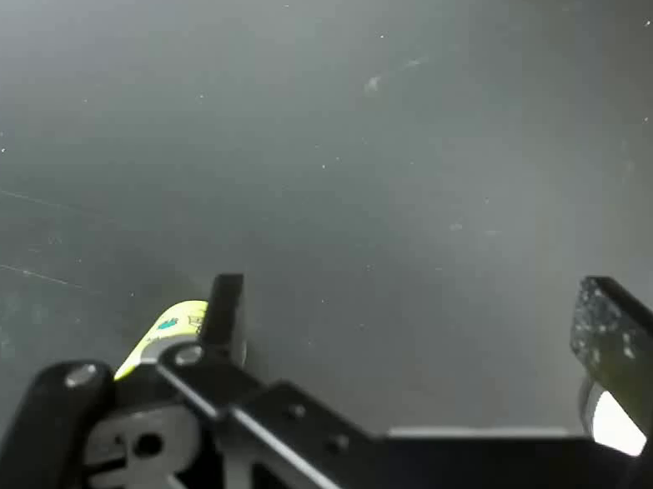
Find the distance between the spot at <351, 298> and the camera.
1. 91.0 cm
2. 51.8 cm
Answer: 2
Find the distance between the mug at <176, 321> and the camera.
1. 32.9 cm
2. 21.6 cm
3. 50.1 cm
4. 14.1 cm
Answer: 3
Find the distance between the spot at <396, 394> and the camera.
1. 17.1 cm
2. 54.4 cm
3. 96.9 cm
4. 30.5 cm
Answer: 2
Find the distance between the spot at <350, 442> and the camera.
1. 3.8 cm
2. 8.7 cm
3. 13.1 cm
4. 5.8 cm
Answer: 2
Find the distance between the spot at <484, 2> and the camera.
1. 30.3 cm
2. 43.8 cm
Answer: 2
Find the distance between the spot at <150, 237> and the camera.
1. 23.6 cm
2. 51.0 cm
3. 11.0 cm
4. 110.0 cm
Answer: 2
